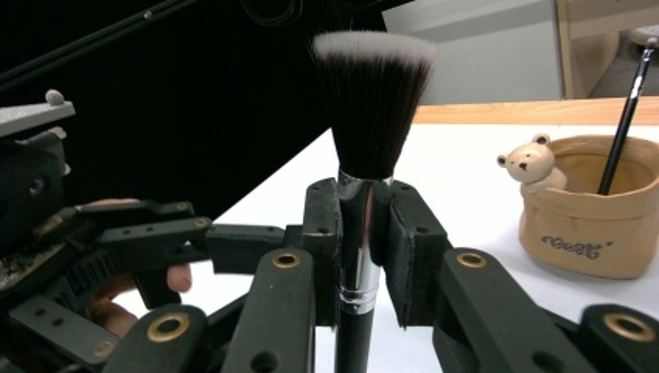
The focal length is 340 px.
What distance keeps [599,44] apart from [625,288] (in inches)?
66.10

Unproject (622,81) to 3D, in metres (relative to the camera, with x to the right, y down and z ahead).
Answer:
(1.252, -0.446, 1.430)

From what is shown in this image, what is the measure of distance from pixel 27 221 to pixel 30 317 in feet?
0.169

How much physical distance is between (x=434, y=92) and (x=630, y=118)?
1550mm

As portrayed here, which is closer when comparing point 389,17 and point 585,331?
point 585,331

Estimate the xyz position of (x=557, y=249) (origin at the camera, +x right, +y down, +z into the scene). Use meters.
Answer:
(0.159, 0.044, 0.233)

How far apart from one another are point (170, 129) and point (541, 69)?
1.433 m

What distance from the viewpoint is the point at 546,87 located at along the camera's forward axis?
4.464 feet

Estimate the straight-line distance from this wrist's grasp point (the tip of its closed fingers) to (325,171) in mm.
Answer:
431

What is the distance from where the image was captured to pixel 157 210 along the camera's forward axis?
0.170 m

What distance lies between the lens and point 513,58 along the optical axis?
53.65 inches

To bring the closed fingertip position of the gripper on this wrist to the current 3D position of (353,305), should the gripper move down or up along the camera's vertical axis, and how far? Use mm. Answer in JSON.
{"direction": "down", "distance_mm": 25}

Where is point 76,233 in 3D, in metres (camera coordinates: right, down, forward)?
(-0.113, 0.021, 0.151)

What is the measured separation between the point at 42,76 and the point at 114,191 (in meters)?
0.377

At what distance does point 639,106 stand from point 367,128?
1.535 ft

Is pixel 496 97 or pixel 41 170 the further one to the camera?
pixel 496 97

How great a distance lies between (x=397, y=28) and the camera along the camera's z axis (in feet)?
5.203

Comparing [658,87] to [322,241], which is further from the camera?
[658,87]

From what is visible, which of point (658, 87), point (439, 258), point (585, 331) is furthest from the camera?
point (658, 87)

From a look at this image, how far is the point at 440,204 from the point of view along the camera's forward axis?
0.365 metres

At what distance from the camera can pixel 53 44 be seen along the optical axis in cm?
96.8

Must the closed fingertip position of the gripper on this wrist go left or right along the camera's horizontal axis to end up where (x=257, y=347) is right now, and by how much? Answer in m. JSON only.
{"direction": "left", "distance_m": 0.018}

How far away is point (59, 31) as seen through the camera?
0.976 meters

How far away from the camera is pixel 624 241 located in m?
0.205

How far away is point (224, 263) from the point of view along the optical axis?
0.516 feet

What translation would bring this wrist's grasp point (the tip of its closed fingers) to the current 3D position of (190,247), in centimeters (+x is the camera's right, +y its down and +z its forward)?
(-7.4, 2.3, 4.8)

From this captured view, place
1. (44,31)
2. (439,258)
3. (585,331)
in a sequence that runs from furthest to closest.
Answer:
(44,31), (439,258), (585,331)
